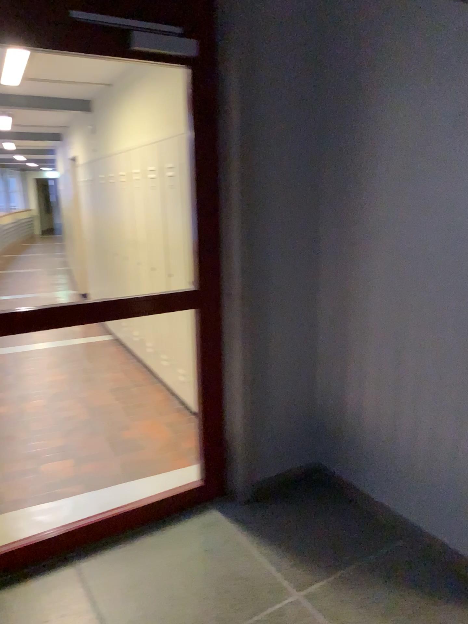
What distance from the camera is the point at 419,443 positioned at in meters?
2.18

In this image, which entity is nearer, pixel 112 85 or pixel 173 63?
pixel 173 63

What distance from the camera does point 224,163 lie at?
7.39 ft

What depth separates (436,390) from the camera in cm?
208

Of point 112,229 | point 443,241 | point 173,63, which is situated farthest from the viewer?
point 112,229

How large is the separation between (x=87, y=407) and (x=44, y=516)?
4.43 feet

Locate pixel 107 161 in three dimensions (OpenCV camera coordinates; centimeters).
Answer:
(-113, -130, 466)

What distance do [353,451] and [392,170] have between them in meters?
1.35

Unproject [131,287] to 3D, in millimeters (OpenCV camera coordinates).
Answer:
(-865, -149, 4406)

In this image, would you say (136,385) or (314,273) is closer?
(314,273)

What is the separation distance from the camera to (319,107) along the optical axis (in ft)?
8.00

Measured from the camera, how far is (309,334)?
272cm

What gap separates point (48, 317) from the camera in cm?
209

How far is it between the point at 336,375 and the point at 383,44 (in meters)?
1.50

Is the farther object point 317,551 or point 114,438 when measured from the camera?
point 114,438

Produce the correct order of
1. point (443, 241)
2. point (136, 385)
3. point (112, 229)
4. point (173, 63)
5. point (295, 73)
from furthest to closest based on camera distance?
point (112, 229), point (136, 385), point (295, 73), point (173, 63), point (443, 241)

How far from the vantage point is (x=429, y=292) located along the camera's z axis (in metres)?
2.05

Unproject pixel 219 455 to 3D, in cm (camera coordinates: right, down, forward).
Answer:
(-7, 75, 258)

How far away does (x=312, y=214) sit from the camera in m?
2.58

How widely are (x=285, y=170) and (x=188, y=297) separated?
766 millimetres

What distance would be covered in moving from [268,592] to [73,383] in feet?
8.91

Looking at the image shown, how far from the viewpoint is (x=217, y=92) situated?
7.28 ft

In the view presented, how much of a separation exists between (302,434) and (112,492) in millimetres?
1057
